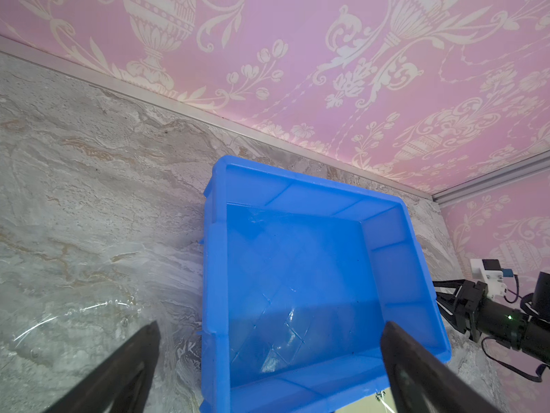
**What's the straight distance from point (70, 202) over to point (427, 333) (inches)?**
20.3 inches

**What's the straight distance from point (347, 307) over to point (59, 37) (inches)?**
21.7 inches

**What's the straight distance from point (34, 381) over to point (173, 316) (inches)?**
4.5 inches

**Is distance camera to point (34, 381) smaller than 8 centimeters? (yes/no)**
no

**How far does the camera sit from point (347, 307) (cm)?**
39.8 centimeters

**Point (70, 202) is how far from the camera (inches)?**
9.8 inches

